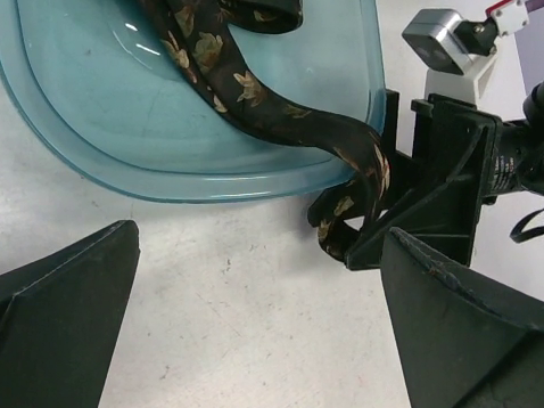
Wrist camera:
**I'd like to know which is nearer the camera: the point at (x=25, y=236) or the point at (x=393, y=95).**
point at (x=25, y=236)

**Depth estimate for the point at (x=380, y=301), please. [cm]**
42.8

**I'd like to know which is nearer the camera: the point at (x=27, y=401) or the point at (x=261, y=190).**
point at (x=27, y=401)

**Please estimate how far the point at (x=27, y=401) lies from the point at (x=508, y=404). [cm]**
8.5

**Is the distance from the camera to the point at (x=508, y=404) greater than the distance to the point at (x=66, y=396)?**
nope

